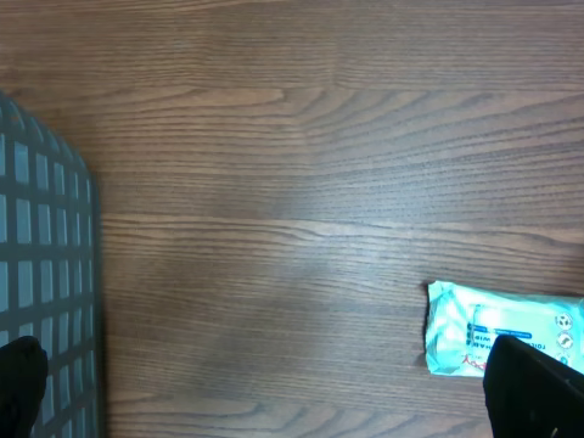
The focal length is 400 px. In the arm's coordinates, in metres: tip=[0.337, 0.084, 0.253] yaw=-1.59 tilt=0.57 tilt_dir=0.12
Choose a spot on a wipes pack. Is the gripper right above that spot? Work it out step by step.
Wipes pack: at (475, 314)
Going straight down, the gripper lands at: (278, 290)
Error right in the image ~ 0.158 m
Error up in the image ~ -0.016 m
Image right, in the arm's axes = (cos(yaw), sin(yaw)) = (cos(-1.59), sin(-1.59)) = (-0.019, -1.000)
Image up, in the arm's axes = (-sin(yaw), cos(yaw)) = (1.000, -0.019)
Move = error right * image right + error up * image up = 0.158 * (-0.019, -1.000) + (-0.016) * (1.000, -0.019) = (-0.019, -0.158) m
Goal = tip + move = (0.337, 0.084) + (-0.019, -0.158) = (0.318, -0.074) m
Length of the move = sqrt((-0.019)**2 + (-0.158)**2) = 0.159 m
Lined up (within 0.02 m)? 0.159 >= 0.02, so no
